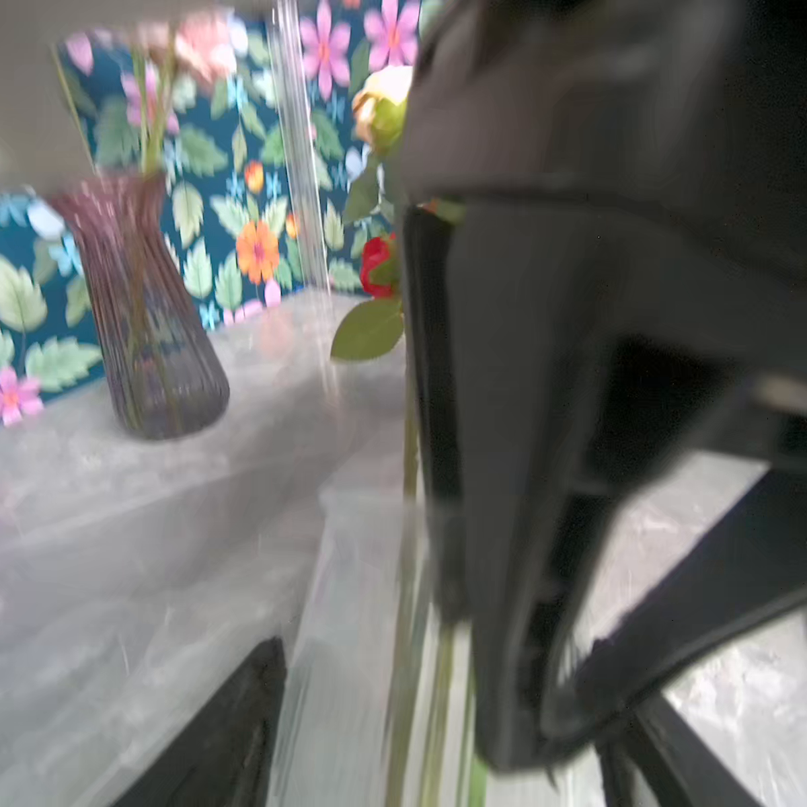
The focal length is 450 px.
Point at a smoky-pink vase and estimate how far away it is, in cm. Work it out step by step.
Position in the image: (167, 382)
Endpoints: (94, 320), (187, 291)
Size in pixels = √((187 - 94)² + (320 - 291)²) = 97 px
Physical size ≈ 8.1 cm
Depth = focal length · physical size / size in pixels = 450 · 8.1 / 97 = 37.6 cm
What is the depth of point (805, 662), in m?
0.26
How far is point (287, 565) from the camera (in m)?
0.32
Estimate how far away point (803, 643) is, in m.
0.27
